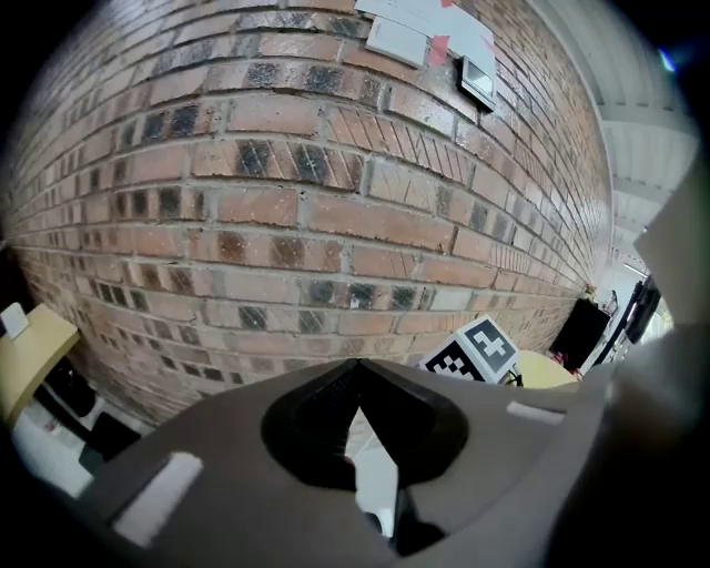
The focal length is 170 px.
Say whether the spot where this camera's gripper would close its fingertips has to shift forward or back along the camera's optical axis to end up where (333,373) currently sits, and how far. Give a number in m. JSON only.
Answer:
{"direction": "back", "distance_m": 0.028}

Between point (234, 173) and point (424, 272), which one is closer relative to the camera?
point (234, 173)

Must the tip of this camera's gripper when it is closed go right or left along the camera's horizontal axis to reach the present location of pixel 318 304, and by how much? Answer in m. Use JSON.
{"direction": "left", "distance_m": 0.068}

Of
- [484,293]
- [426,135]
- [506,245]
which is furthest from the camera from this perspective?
[484,293]

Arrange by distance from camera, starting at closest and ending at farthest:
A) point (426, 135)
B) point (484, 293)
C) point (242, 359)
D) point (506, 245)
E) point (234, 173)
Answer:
point (234, 173), point (426, 135), point (242, 359), point (506, 245), point (484, 293)

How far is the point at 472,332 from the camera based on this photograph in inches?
5.90

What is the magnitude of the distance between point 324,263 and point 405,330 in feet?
0.723

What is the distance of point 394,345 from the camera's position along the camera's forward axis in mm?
352

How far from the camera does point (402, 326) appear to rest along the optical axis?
33.1 centimetres

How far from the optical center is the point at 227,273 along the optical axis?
21.3 centimetres

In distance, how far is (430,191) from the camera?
0.739ft

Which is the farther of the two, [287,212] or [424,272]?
[424,272]

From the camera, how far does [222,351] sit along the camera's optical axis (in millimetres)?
266

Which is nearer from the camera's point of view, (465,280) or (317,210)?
(317,210)

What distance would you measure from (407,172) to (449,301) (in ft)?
0.876

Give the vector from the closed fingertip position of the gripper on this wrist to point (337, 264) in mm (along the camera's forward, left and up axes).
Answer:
(136, 35, 80)

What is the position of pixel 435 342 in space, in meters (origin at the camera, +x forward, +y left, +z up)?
(0.385, -0.200, -0.151)

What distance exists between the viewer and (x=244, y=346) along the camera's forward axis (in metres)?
0.272

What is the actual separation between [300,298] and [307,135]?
22.9 centimetres

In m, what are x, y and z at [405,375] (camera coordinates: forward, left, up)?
(0.078, -0.025, -0.048)

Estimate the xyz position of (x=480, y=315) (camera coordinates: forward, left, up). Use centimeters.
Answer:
(39.1, -34.1, -9.1)

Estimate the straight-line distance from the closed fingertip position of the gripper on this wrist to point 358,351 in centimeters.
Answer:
24.3

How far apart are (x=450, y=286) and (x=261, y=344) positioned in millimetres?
388

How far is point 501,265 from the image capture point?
1.088 ft

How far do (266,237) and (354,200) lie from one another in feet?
0.421

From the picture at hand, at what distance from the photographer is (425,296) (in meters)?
0.310

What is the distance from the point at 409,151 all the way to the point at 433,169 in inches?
1.79
